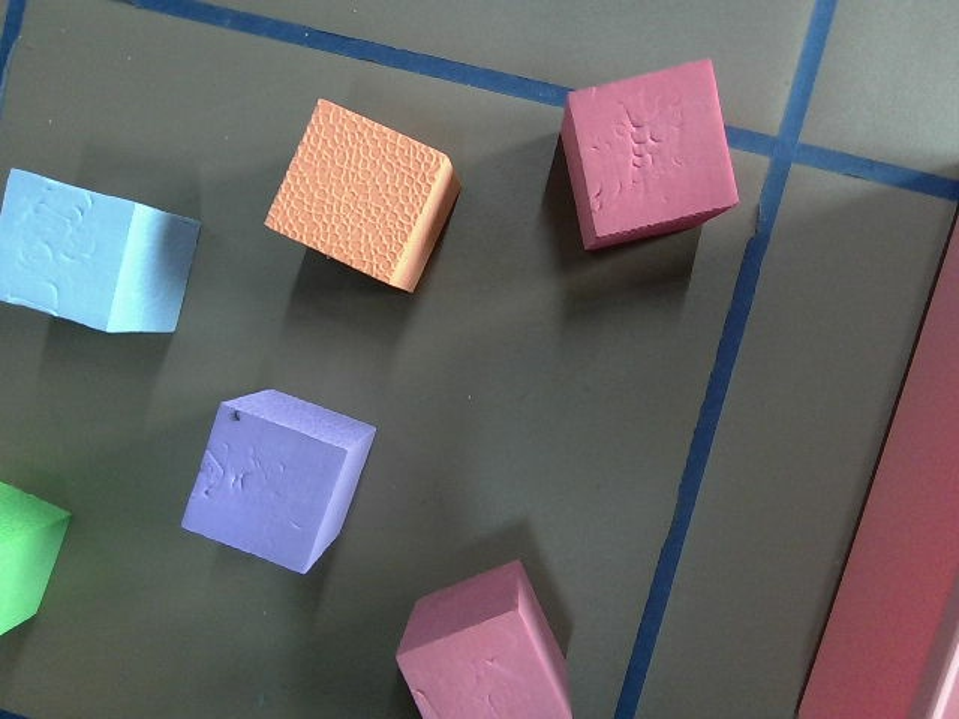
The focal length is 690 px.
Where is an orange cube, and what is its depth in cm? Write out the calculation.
Location: (367, 195)
Opposite edges: (292, 161), (439, 229)
Size in pixels = √((439 - 292)² + (229 - 161)²) = 162 px
Real size ≈ 7.1 cm
Depth = focal length × real size / size in pixels = 690 × 7.1 / 162 = 30.2 cm
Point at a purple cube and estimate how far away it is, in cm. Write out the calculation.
Location: (285, 457)
Opposite edges: (250, 551), (304, 402)
Size in pixels = √((304 - 250)² + (551 - 402)²) = 158 px
Real size ≈ 7.4 cm
Depth = focal length × real size / size in pixels = 690 × 7.4 / 158 = 32.3 cm
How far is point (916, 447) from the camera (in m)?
0.308
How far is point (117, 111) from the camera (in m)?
0.357
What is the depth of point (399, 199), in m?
0.289
